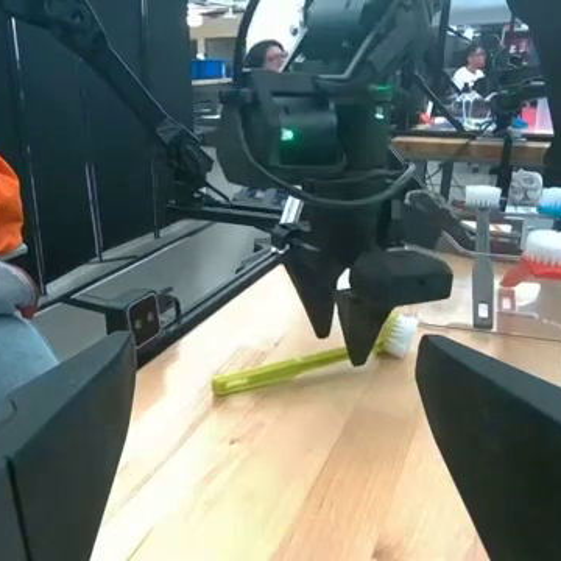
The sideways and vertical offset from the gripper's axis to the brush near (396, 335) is 14 centimetres to the right and 15 centimetres down.
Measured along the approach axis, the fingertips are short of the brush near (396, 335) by 32 centimetres.
